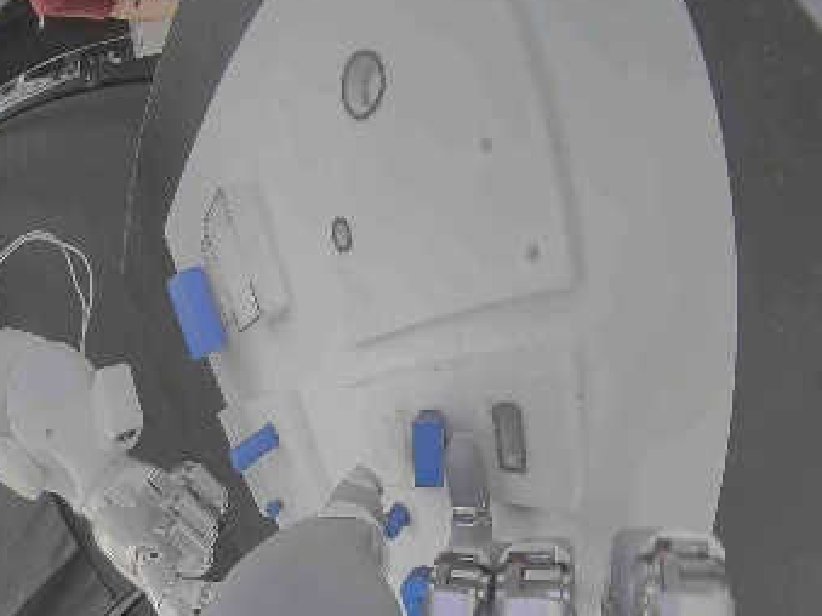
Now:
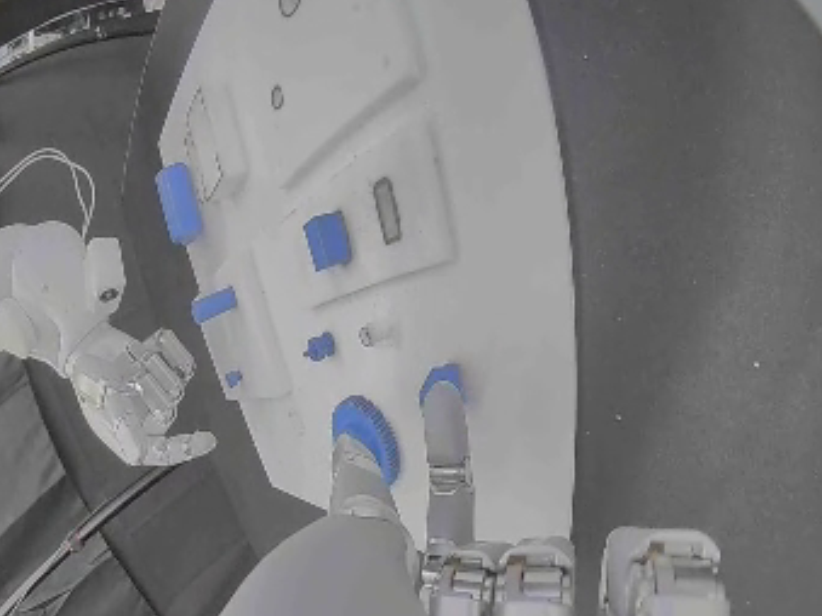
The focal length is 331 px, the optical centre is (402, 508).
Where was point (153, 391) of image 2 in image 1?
[187, 538]
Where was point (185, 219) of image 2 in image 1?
[207, 334]
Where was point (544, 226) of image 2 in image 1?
[689, 504]
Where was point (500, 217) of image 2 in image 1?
[645, 481]
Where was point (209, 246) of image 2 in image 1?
[237, 362]
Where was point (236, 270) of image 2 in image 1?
[278, 409]
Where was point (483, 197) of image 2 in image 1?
[630, 456]
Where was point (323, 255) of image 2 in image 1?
[426, 479]
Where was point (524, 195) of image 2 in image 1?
[677, 469]
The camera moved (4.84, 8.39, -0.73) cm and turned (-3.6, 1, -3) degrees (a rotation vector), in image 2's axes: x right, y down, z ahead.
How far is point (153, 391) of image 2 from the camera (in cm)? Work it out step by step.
Match in image 1: (187, 538)
Lens distortion: too large to triangulate
Estimated depth ≈ 24.9 cm
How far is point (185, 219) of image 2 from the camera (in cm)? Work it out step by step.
Match in image 1: (207, 334)
Lens distortion: too large to triangulate
Estimated depth ≈ 22.9 cm
